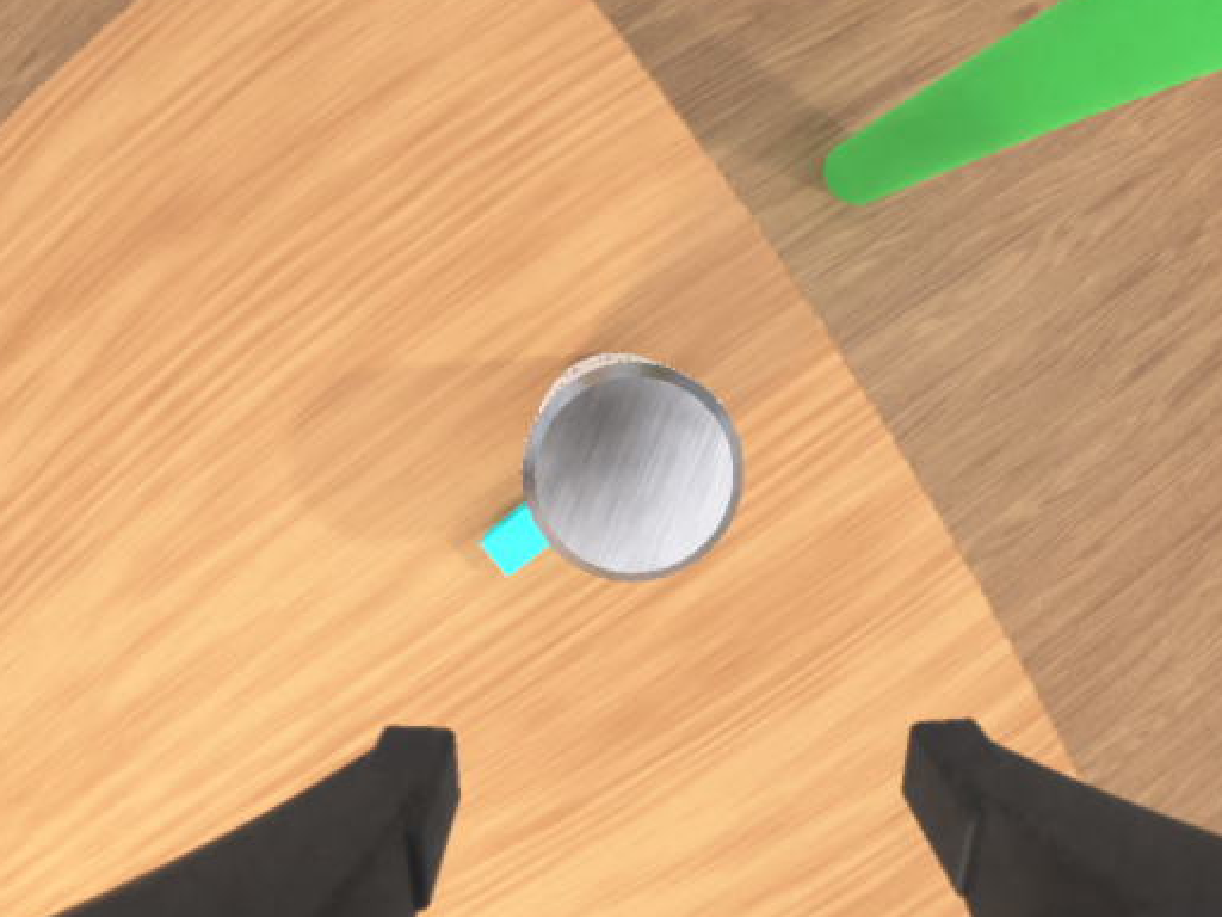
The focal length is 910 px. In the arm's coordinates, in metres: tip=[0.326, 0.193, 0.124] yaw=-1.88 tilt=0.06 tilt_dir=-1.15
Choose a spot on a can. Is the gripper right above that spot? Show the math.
Can: at (631, 469)
Spot straight below the gripper: (625, 532)
Error right in the picture ≈ 0.002 m
Error up in the picture ≈ 0.020 m
Picture right, in the arm's axes = (cos(yaw), sin(yaw)) = (cos(-1.88), sin(-1.88)) = (-0.304, -0.953)
Picture up, in the arm's axes = (-sin(yaw), cos(yaw)) = (0.953, -0.304)
Move = error right * picture right + error up * picture up = 0.002 * (-0.304, -0.953) + 0.020 * (0.953, -0.304) = (0.018, -0.008) m
Target = tip + move = (0.326, 0.193) + (0.018, -0.008) = (0.344, 0.185) m
Length of the move = sqrt(0.018^2 + (-0.008)^2) = 0.01970 m
Lined up (within 0.02 m)? 0.01970 < 0.02, so yes
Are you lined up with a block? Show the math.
Block: at (514, 540)
Spot straight below the gripper: (625, 532)
Error right in the picture ≈ -0.039 m
Error up in the picture ≈ -0.026 m
Picture right, in the arm's axes = (cos(yaw), sin(yaw)) = (cos(-1.88), sin(-1.88)) = (-0.304, -0.953)
Picture up, in the arm's axes = (-sin(yaw), cos(yaw)) = (0.953, -0.304)
Move = error right * picture right + error up * picture up = -0.039 * (-0.304, -0.953) + (-0.026) * (0.953, -0.304) = (-0.013, 0.045) m
Target = tip + move = (0.326, 0.193) + (-0.013, 0.045) = (0.313, 0.238) m
Length of the move = sqrt((-0.013)^2 + 0.045^2) = 0.047 m
Lined up (within 0.02 m)? 0.047 >= 0.02, so no
